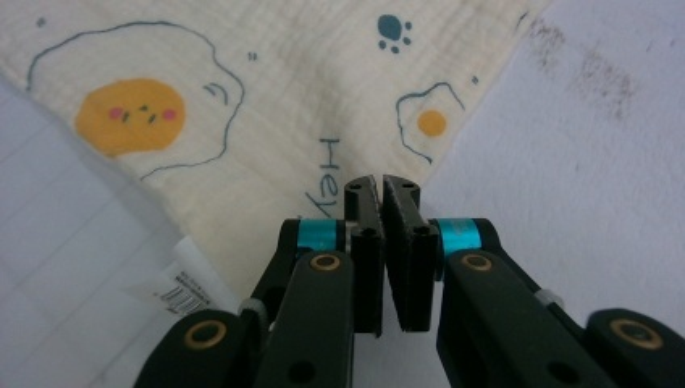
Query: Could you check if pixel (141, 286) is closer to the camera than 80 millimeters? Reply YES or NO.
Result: NO
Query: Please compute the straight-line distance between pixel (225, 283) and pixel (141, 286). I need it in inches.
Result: 1.0
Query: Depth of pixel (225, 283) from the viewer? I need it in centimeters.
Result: 10.6
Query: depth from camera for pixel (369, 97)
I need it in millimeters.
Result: 127
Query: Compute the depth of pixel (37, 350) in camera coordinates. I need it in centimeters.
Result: 10.0
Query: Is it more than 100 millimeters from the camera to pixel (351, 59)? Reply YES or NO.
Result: YES
